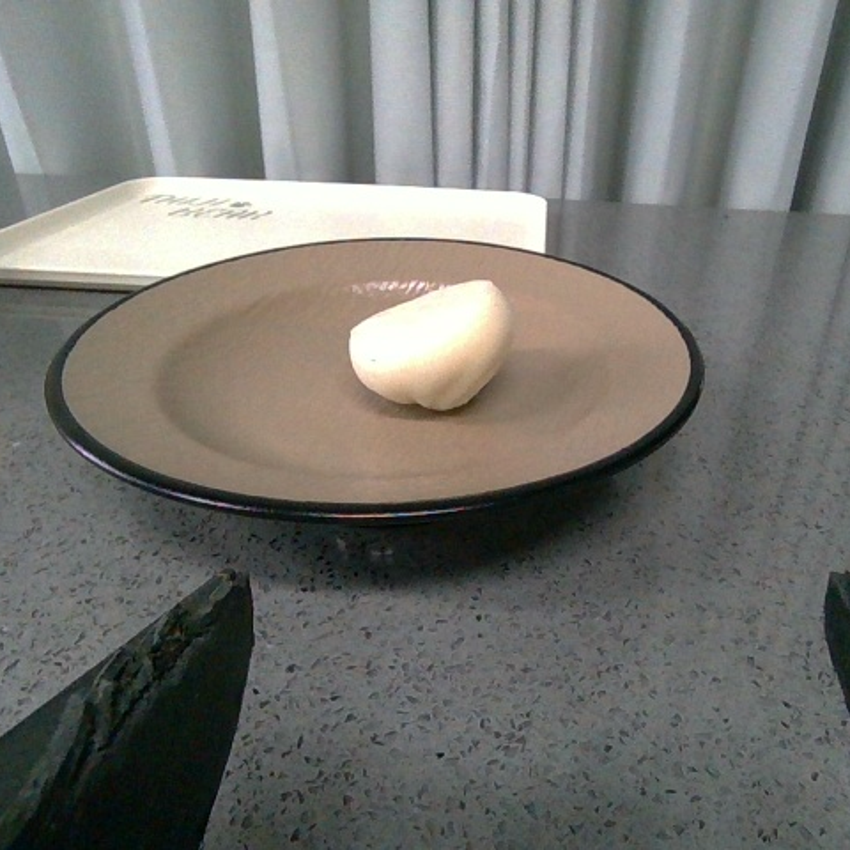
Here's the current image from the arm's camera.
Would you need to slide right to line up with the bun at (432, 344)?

No.

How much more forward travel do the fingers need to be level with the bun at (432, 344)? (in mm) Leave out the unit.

139

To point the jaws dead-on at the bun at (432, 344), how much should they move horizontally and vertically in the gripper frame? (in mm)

left: 19 / down: 21

